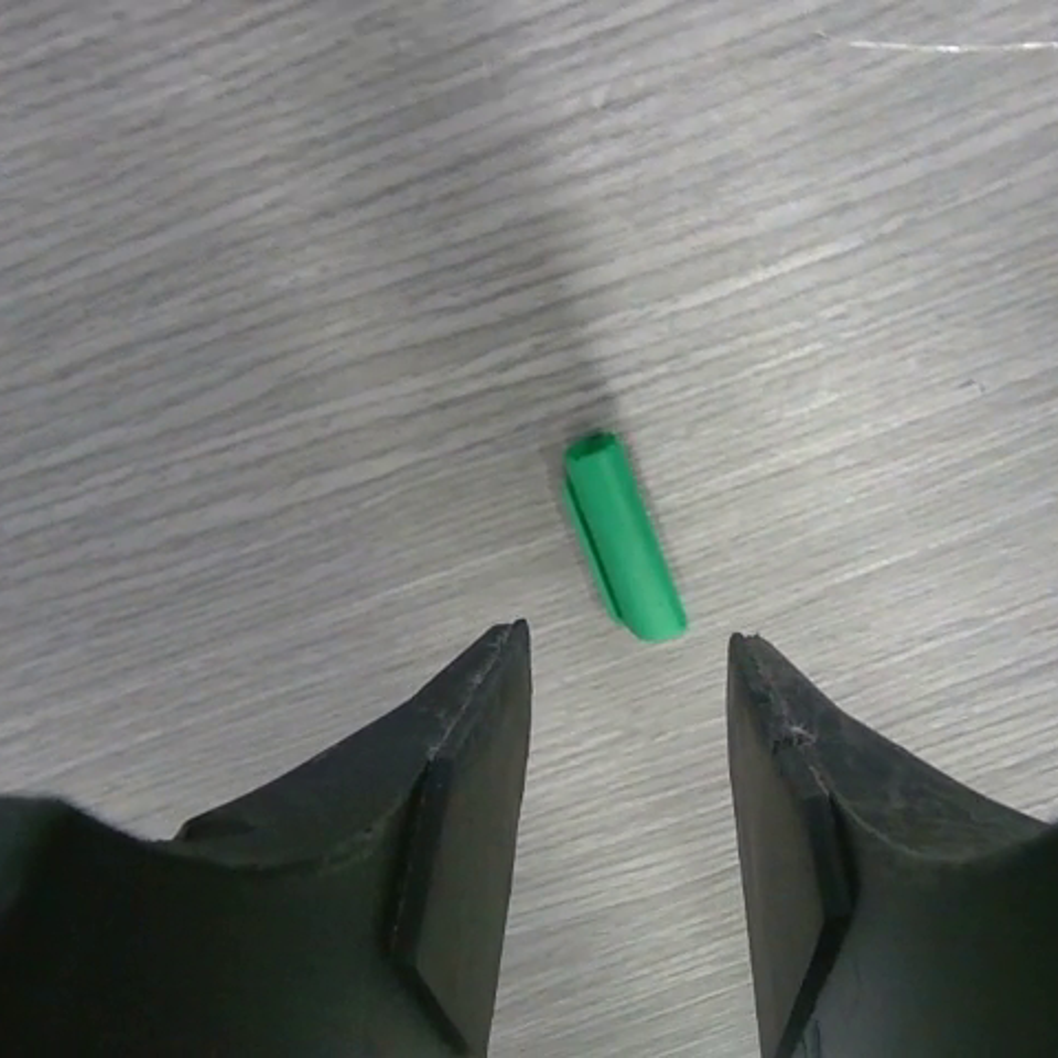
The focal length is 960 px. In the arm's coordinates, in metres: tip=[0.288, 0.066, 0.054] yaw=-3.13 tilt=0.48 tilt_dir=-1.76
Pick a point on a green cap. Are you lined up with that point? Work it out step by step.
Green cap: at (624, 536)
Where the gripper would land: (608, 561)
Offset right in the picture ≈ 0.003 m
Offset up in the picture ≈ 0.006 m
Picture right, in the arm's axes = (cos(yaw), sin(yaw)) = (cos(-3.13), sin(-3.13)) = (-1.000, -0.012)
Picture up, in the arm's axes = (-sin(yaw), cos(yaw)) = (0.012, -1.000)
Move = offset right * picture right + offset up * picture up = 0.003 * (-1.000, -0.012) + 0.006 * (0.012, -1.000) = (-0.003, -0.006) m
Goal = tip + move = (0.288, 0.066) + (-0.003, -0.006) = (0.285, 0.060) m
Length of the move = sqrt((-0.003)^2 + (-0.006)^2) = 0.007 m
Lined up (within 0.02 m)? 0.007 < 0.02, so yes
